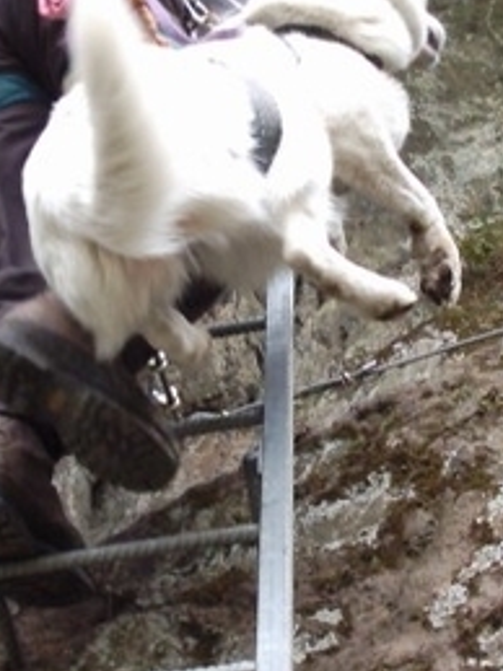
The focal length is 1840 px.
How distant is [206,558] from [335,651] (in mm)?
523

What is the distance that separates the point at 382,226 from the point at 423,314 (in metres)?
0.67

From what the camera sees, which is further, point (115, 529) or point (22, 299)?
point (115, 529)

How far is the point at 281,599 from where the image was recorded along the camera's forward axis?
10.5ft

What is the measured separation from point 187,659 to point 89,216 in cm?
119

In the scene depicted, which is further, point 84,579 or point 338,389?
point 338,389

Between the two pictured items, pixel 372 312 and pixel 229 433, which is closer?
pixel 372 312

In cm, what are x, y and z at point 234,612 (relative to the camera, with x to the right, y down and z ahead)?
(-4, 61, 405)

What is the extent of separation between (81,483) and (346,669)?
1.32 metres

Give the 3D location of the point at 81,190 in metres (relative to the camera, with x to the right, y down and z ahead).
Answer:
(-0.29, -0.25, 3.17)

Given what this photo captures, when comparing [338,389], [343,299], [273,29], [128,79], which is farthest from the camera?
[338,389]

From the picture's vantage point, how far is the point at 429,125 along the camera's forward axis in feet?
21.8

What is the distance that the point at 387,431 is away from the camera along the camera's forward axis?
4597 millimetres

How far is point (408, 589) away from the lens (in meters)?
3.98

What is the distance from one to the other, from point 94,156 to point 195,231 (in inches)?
13.5

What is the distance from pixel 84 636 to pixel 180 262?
106 cm

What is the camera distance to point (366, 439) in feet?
15.1

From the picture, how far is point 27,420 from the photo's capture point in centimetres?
363

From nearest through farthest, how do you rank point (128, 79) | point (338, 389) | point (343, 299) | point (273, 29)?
point (128, 79)
point (343, 299)
point (273, 29)
point (338, 389)

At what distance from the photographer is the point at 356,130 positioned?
165 inches

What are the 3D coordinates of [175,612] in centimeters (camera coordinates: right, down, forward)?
(-17, 62, 410)

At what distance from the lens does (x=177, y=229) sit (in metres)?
3.29

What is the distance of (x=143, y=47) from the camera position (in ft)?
9.93
